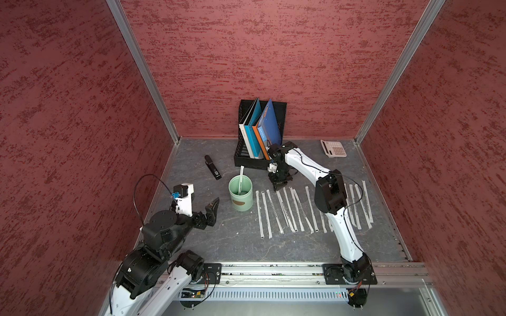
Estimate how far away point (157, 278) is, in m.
0.441
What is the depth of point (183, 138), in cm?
126.0
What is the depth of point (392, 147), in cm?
97.3
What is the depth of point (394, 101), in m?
0.952
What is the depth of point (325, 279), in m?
0.744
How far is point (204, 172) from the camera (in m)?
1.072
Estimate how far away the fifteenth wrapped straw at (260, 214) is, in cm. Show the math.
Edge pixels: (256, 190), (263, 239)
Actual size ~ 23.5 cm
Apparent size = sqrt((263 - 256)**2 + (239 - 190)**2) = 49 px
Focal length ~ 190 px
Distance from the camera = focal length * actual size / apparent size = 190 * 23.5 / 49 = 91.1 cm
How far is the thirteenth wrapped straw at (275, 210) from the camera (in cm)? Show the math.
Edge pixels: (267, 188), (283, 233)
Actual size ~ 22.8 cm
Apparent size = sqrt((283 - 267)**2 + (233 - 188)**2) = 48 px
Distance from the camera = focal length * actual size / apparent size = 190 * 22.8 / 48 = 90.2 cm
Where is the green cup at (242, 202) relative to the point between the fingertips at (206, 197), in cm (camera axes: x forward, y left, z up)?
20.9, -10.3, -6.8
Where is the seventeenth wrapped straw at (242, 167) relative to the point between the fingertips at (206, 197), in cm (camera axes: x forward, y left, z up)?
20.8, -10.5, 8.8
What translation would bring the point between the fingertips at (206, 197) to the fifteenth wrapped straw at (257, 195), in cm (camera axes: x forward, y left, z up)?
32.9, -17.3, -6.2
